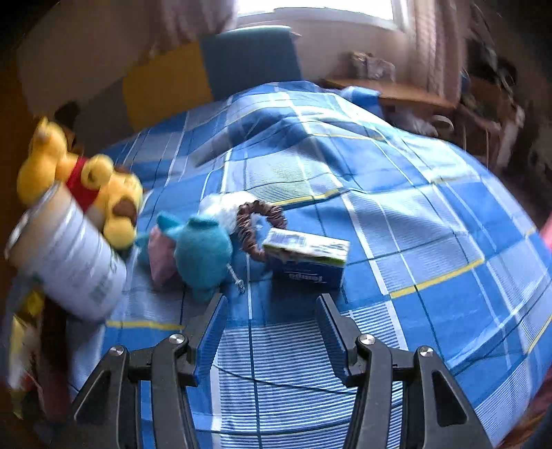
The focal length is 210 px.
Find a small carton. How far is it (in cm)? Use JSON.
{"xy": [299, 256], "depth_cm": 17.5}
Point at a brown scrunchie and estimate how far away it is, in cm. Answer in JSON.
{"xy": [273, 212], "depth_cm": 22.5}
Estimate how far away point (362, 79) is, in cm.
81.0
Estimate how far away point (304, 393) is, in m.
0.140
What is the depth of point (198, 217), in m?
0.194
